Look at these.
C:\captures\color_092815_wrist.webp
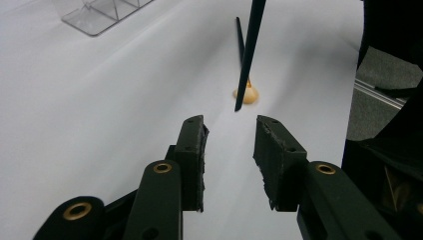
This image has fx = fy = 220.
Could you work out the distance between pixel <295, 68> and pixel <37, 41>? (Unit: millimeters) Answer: 321 millimetres
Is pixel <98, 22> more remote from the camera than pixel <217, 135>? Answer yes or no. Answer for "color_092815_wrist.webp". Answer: Yes
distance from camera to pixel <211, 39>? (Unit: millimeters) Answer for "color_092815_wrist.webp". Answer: 299 millimetres
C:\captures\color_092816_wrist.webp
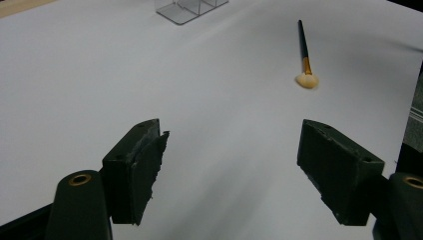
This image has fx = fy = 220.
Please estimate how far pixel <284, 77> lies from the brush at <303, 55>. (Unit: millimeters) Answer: 57 millimetres
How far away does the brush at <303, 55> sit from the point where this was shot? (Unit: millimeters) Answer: 309 millimetres
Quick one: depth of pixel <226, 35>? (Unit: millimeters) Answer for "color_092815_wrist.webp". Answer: 308 millimetres
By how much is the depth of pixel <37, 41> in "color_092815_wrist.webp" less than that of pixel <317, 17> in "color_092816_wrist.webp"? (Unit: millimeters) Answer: 134 millimetres
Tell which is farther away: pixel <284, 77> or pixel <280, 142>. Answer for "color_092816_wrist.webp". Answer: Pixel <284, 77>
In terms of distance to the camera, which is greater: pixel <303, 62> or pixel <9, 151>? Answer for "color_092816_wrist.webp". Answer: Pixel <303, 62>
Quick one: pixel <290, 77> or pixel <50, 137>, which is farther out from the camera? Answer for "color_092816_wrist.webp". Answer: Pixel <290, 77>
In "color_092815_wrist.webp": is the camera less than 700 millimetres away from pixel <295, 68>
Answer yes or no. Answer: Yes
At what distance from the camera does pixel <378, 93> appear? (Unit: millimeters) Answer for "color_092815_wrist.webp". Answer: 1199 millimetres
